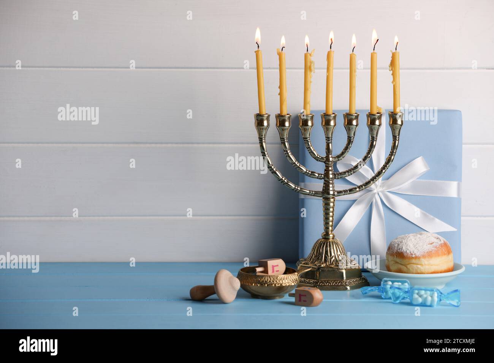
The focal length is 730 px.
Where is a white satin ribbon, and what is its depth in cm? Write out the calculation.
Pixel: (390, 198)
Opposite edges: (304, 187), (459, 191)
Span in the image = √((459 − 304)² + (191 − 187)²) = 155 px
Real span ≈ 23.4 cm
Depth = focal length × real span / span in the image = 730 × 23.4 / 155 = 110.2 cm
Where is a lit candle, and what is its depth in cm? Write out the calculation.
Pixel: (260, 75)
Opposite edges: (258, 27), (262, 113)
Span in the image = √((262 − 258)² + (113 − 27)²) = 86 px
Real span ≈ 11.4 cm
Depth = focal length × real span / span in the image = 730 × 11.4 / 86 = 96.8 cm
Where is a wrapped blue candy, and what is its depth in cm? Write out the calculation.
Pixel: (424, 295)
Opposite edges: (389, 293), (459, 299)
Span in the image = √((459 − 389)² + (299 − 293)²) = 70 px
Real span ≈ 8.6 cm
Depth = focal length × real span / span in the image = 730 × 8.6 / 70 = 89.7 cm
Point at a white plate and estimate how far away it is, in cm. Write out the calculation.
Pixel: (414, 277)
Opposite edges: (363, 267), (464, 270)
Span in the image = √((464 − 363)² + (270 − 267)²) = 101 px
Real span ≈ 13.1 cm
Depth = focal length × real span / span in the image = 730 × 13.1 / 101 = 94.7 cm
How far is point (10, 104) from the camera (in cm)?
115.3
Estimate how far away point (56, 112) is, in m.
1.153
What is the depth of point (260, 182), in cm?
115.8
